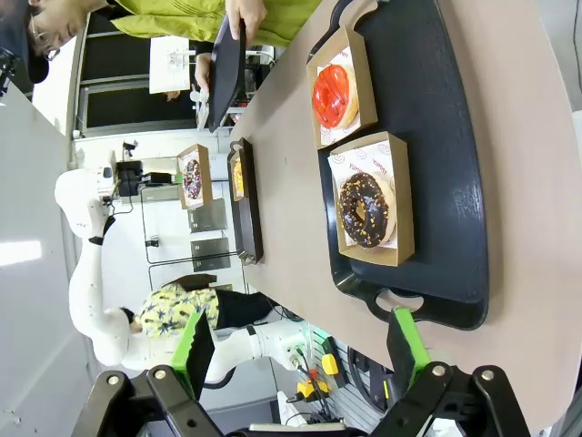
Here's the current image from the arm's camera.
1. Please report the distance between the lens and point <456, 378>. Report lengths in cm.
Looking through the camera, point <456, 378> is about 8.6 cm away.
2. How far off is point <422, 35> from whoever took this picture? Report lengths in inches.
The z-distance from the camera to point <422, 35> is 11.5 in.
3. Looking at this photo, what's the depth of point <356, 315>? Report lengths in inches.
The camera sees point <356, 315> at a depth of 20.0 in.
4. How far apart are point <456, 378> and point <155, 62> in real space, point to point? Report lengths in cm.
A straight line from point <456, 378> to point <155, 62> would be 343.6 cm long.
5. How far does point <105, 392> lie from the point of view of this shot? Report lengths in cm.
The estimated depth of point <105, 392> from the camera is 7.9 cm.
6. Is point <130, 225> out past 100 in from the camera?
yep
